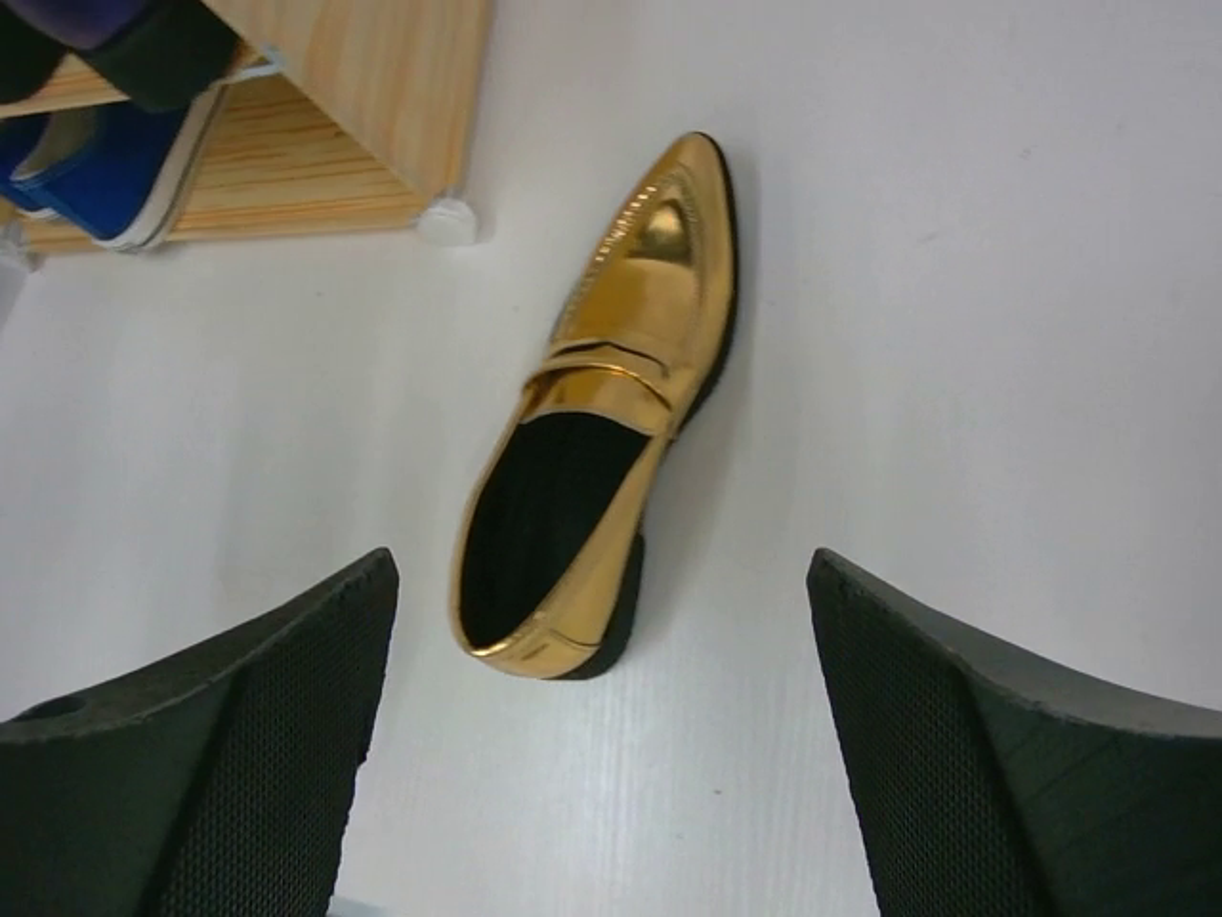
Question: Suppose someone exchanges the positions of the shiny gold black-soled shoe and the blue sneaker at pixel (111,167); where would the shiny gold black-soled shoe sit relative to the blue sneaker in the photo, left or right?
Answer: Left

Question: If the photo is flipped horizontally, on which side of the blue sneaker would the shiny gold black-soled shoe appear: left or right?
Answer: Left

Question: If a torch held at the camera lights two identical objects, which ends up lit more weakly, the blue sneaker or the shiny gold black-soled shoe?
Answer: The blue sneaker

Question: Once the picture is rotated 180 degrees, which would have the larger top-origin y pixel value, the shiny gold black-soled shoe or the blue sneaker?
Answer: The blue sneaker

